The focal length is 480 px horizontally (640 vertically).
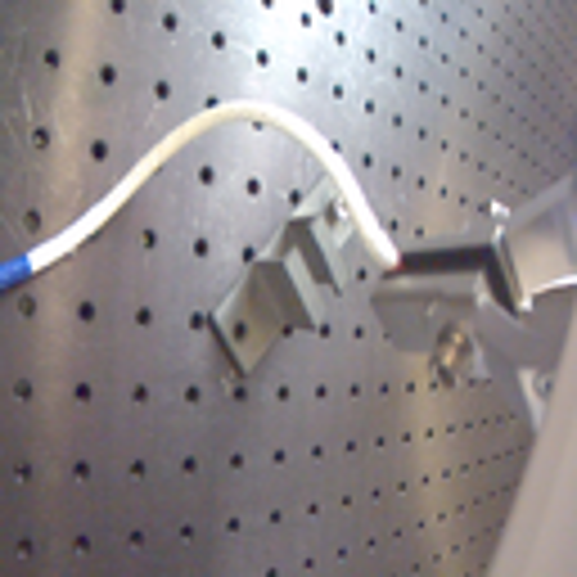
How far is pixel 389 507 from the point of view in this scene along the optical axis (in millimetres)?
291

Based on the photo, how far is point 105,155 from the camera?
0.183 meters

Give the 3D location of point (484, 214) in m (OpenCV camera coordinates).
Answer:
(0.148, -0.045, 0.345)

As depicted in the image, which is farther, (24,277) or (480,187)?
(480,187)

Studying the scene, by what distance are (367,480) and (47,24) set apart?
24.9 cm

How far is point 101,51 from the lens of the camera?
0.583 feet

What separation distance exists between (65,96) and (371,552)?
0.258 meters

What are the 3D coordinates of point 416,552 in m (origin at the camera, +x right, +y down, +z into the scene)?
(0.088, 0.139, 0.311)

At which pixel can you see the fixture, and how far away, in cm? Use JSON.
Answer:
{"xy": [286, 286], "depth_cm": 21.2}

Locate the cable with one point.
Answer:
[191,128]

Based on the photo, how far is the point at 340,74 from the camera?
0.255m

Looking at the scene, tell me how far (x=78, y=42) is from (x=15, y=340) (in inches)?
3.69

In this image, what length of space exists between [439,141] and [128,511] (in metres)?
0.258

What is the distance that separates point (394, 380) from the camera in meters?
0.288

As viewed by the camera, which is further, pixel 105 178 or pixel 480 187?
pixel 480 187

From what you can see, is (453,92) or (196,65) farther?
(453,92)

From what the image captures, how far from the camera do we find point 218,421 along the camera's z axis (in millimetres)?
217

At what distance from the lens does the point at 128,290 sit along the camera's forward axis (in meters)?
0.190

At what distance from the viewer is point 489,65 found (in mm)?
350
